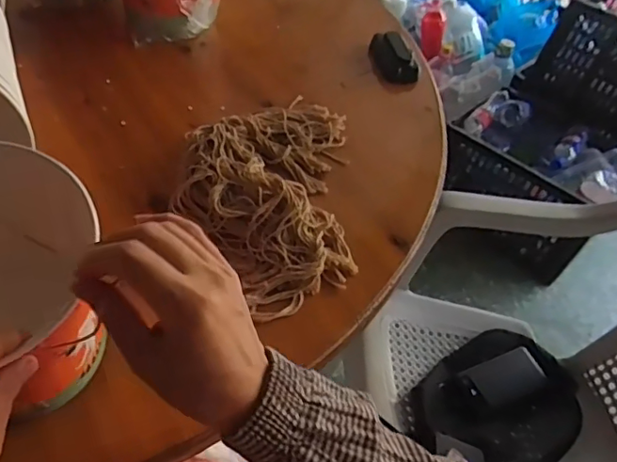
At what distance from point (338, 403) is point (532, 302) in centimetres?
139.5

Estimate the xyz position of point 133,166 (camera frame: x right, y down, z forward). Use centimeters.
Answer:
(-19.4, -7.1, 57.3)

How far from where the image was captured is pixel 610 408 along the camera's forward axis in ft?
2.92

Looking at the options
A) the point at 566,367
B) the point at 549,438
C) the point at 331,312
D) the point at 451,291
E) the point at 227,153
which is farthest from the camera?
the point at 451,291

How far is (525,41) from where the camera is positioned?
2129mm

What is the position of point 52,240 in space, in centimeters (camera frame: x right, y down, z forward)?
(-18.3, 0.6, 36.1)

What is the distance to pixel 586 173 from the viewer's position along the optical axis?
157.1 centimetres

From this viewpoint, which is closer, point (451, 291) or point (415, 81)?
point (415, 81)

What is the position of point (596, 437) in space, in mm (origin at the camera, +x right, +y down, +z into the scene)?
(438, 323, 889)

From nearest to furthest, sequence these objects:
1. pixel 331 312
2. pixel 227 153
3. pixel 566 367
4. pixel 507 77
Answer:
pixel 331 312, pixel 227 153, pixel 566 367, pixel 507 77

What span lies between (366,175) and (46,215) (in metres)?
0.38

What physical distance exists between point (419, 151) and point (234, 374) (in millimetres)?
476

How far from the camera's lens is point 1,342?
23.9 cm

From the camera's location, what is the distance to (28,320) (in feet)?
1.12

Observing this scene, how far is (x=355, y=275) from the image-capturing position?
0.52 m

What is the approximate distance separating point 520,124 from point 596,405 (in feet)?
3.16

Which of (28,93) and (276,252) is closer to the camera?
(276,252)

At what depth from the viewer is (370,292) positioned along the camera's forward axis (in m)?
0.51

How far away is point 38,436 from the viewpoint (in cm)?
34.1

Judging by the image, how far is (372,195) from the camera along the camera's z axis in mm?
618

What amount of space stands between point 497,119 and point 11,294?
1.58m

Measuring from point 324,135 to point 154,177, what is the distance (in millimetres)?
208

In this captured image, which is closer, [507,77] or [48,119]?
[48,119]
